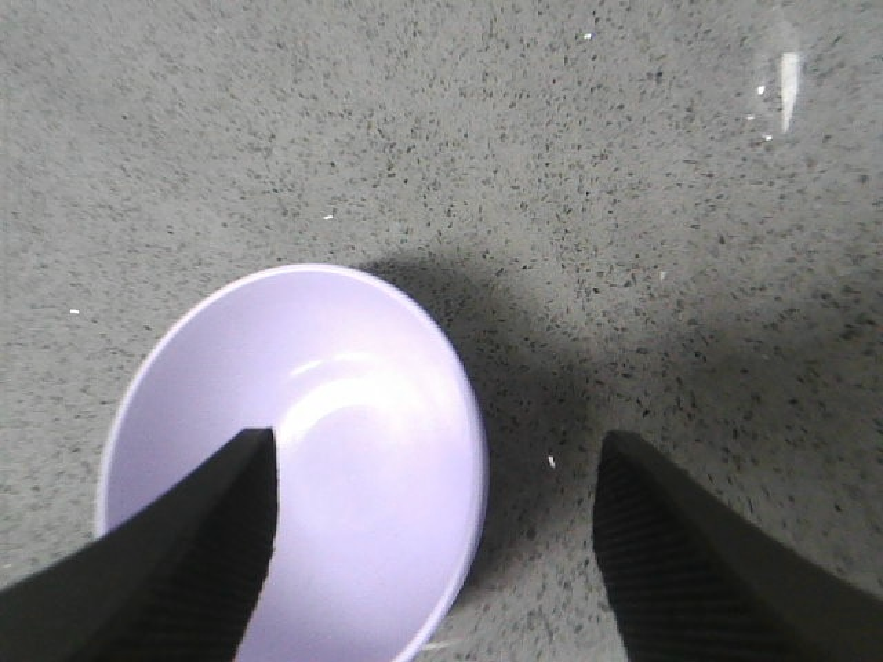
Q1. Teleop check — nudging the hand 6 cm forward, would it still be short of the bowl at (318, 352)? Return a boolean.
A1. true

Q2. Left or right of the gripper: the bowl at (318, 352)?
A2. left

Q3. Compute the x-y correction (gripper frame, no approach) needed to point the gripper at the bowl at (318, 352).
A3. 4.1 cm to the left and 2.7 cm down

